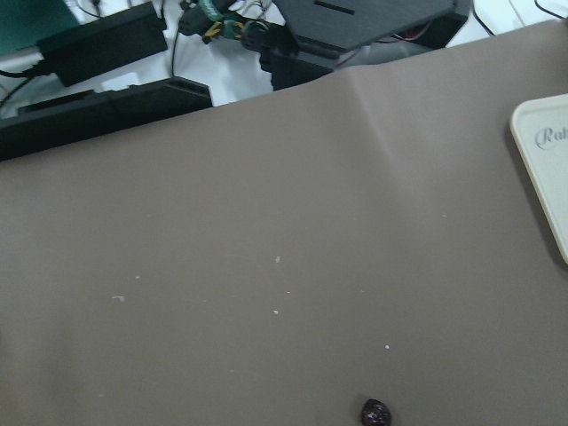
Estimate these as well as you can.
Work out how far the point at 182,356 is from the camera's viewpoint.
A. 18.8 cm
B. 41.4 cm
B
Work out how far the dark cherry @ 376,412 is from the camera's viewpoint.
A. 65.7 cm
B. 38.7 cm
B
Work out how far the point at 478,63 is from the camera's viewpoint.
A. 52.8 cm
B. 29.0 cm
A
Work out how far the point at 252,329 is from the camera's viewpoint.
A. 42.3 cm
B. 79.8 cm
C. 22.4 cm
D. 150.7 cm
A
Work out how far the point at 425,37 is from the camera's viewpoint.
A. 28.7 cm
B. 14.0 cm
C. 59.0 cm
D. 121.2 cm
C
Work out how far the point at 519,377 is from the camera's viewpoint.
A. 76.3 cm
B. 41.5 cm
B
